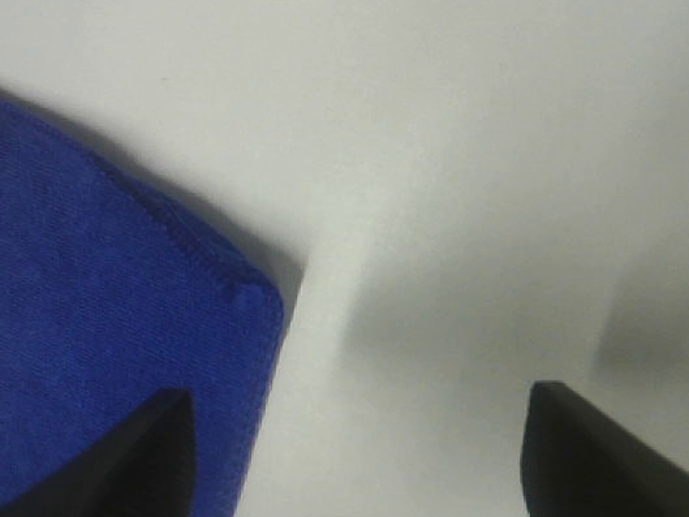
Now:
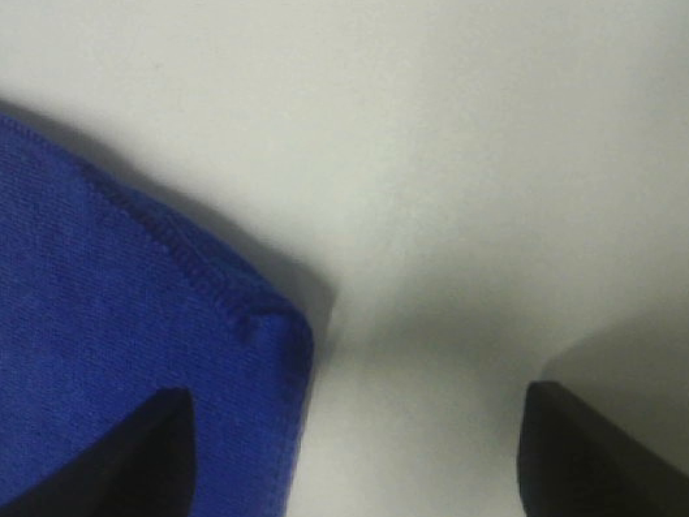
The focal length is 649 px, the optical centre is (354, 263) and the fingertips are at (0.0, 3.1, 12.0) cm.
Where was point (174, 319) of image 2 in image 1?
[163, 291]
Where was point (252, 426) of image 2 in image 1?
[226, 384]
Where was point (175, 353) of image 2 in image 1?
[161, 321]
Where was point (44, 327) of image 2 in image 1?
[42, 297]
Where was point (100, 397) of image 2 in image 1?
[89, 360]
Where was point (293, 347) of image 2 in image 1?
[268, 313]
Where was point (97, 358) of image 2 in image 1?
[89, 325]
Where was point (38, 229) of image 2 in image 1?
[45, 211]
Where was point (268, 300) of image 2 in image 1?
[249, 272]
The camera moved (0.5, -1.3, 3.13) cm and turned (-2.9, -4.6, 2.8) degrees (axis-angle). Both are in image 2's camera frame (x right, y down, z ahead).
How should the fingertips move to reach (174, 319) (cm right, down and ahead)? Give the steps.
In image 1: (163, 291)
Lens distortion: small
With the camera's turn undone = (163, 291) rotated by (2.9, 4.6, -2.8) degrees = (219, 266)
Disparity in y = 266 - 319 = -53 px
Pixels from centre = 266 - 263 = 3 px
Depth = (focal length * move down - pixels from centre * move ahead) / disparity = (649 * (-1.3) - 3 * 3.13) / (-53) = (-843.7 - 9.39) / (-53) = -853.09 / (-53) = 16.1 cm
Right of the camera = (x - centre x) * depth / focal length = (174 - 354) * 16.1 / 649 = -4.5 cm
Down from the camera = (y - centre y) * depth / focal length = (319 - 263) * 16.1 / 649 = 1.4 cm
Offset = (right, down, depth) - fingertips = (-4.5, 1.4, 16.1) - (0.0, 3.1, 12.0) = (-4.5, -1.7, 4.1) cm
Is that point where the fingertips would close? no
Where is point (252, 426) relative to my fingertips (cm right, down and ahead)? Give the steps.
In image 1: (226, 384)
Lens distortion: small
With the camera's turn undone = (226, 384) rotated by (2.9, 4.6, -2.8) degrees = (285, 354)
Disparity in y = 354 - 426 = -72 px
Pixels from centre = 354 - 263 = 91 px
Depth = (focal length * move down - pixels from centre * move ahead) / disparity = (649 * (-1.3) - 91 * 3.13) / (-72) = (-843.7 - 284.83) / (-72) = -1128.53 / (-72) = 15.7 cm
Right of the camera = (x - centre x) * depth / focal length = (252 - 354) * 15.7 / 649 = -2.5 cm
Down from the camera = (y - centre y) * depth / focal length = (426 - 263) * 15.7 / 649 = 3.9 cm
Offset = (right, down, depth) - fingertips = (-2.5, 3.9, 15.7) - (0.0, 3.1, 12.0) = (-2.5, 0.8, 3.7) cm
Is that point where the fingertips would close? no
